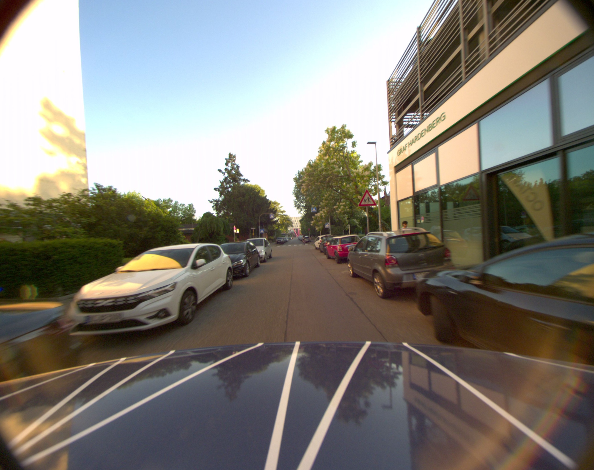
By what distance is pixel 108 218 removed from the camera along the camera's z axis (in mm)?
9433

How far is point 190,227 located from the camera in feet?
174

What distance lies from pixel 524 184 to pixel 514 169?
0.47 meters

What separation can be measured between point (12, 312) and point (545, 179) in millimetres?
13308

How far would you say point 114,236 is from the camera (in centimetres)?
900

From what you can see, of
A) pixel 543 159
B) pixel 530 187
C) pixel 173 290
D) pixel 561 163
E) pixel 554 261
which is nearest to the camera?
pixel 554 261

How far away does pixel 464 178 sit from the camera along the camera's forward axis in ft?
21.7

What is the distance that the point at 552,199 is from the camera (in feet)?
15.3

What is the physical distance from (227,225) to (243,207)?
5953mm

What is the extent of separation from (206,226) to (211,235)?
5.76 m

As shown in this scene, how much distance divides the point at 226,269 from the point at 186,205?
7697 cm

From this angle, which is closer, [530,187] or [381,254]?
[381,254]

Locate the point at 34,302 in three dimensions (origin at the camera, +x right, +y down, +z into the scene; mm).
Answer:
(-7166, 1762, 5661)

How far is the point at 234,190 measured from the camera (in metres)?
42.5

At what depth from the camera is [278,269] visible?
34.4 ft

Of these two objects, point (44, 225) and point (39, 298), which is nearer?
point (39, 298)

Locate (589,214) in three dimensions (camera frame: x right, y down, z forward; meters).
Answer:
(19.43, -1.52, 13.90)

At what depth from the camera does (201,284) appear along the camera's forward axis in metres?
4.65

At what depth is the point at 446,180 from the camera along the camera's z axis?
7.38 metres

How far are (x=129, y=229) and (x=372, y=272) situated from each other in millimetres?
10928

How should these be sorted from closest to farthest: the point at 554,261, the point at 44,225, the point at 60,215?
the point at 554,261 < the point at 44,225 < the point at 60,215

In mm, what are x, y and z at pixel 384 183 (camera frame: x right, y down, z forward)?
(8094, -5054, 19500)

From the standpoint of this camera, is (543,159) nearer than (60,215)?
Yes
